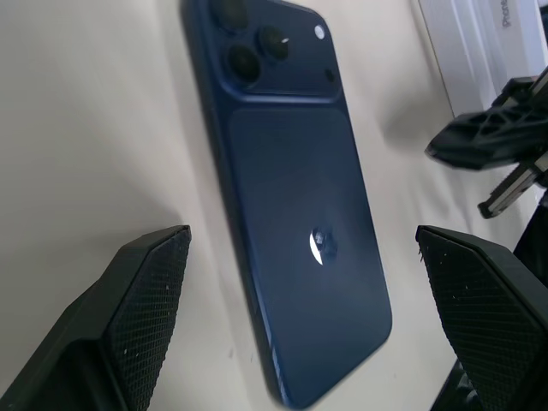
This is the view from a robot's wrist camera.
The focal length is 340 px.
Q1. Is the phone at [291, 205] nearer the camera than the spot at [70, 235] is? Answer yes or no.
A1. no

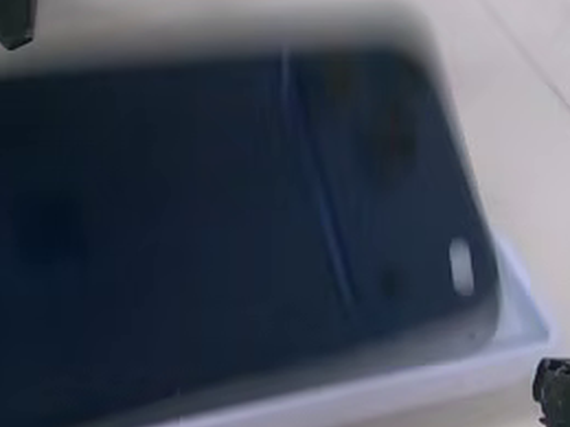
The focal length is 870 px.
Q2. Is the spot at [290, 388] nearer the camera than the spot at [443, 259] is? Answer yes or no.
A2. yes

